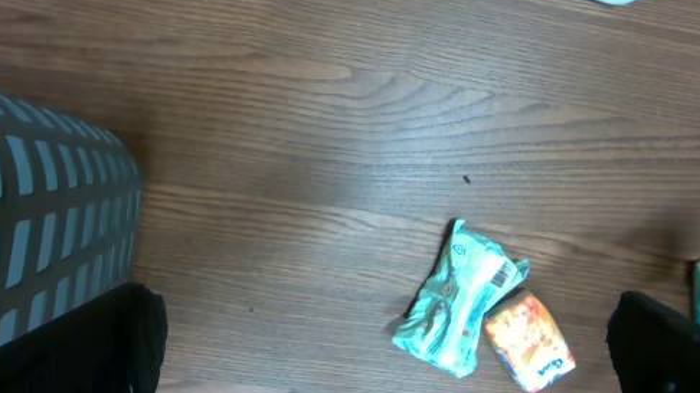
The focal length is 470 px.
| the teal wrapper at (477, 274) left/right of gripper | right |
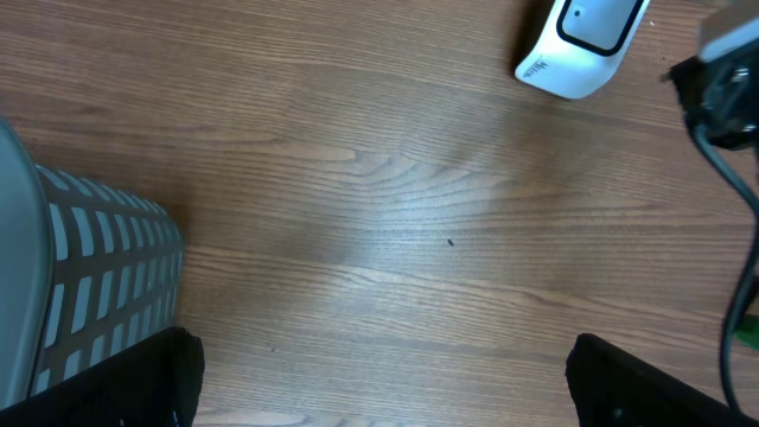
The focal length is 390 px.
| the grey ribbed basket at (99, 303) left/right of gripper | left |
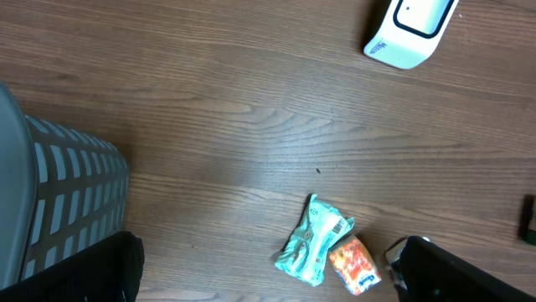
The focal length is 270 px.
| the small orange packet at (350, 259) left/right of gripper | right |
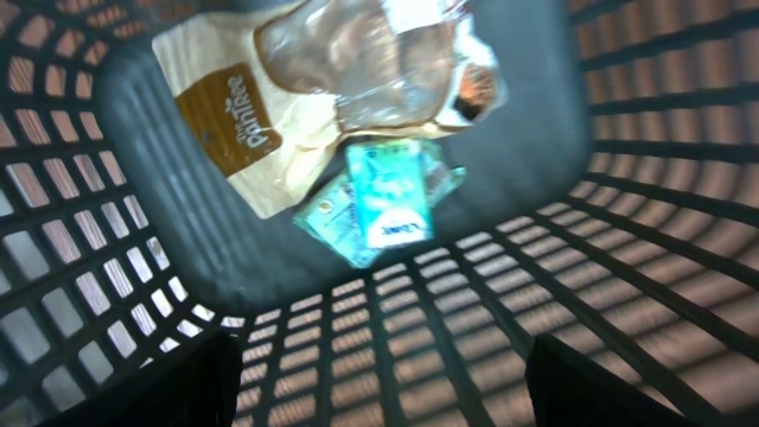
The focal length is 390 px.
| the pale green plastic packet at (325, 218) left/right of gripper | left |
